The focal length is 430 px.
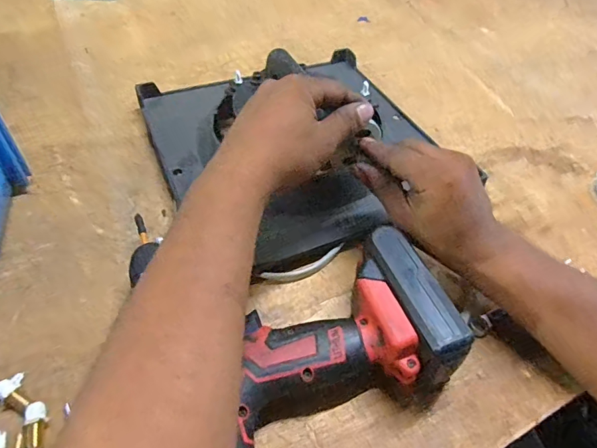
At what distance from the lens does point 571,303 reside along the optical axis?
1.013ft

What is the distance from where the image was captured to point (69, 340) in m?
0.34

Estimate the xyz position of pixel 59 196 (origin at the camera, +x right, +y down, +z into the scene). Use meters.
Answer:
(-0.237, -0.028, 0.440)

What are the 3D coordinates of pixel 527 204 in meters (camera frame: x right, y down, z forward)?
(0.251, -0.022, 0.465)

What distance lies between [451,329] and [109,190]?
35.2 centimetres

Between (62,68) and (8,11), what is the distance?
0.23 metres

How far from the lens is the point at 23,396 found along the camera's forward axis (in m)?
0.31

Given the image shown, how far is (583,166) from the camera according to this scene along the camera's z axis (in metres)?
0.51

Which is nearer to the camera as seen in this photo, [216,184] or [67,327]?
[216,184]

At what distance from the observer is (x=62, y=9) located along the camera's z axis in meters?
0.72

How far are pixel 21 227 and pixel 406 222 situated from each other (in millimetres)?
348

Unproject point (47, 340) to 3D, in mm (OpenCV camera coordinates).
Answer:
(-189, 87, 343)

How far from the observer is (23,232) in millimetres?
408

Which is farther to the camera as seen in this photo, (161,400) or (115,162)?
(115,162)

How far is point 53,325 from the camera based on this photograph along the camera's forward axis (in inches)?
13.83

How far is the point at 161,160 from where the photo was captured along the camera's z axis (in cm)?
46.7

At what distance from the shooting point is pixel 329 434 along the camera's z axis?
0.31 m

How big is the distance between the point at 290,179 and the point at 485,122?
0.39 m

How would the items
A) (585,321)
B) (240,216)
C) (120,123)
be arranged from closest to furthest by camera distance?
(240,216) → (585,321) → (120,123)

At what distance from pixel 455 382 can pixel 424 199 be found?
142 mm

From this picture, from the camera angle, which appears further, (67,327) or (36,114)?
(36,114)

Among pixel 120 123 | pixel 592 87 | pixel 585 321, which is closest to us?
pixel 585 321

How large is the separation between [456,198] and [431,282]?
0.202 ft
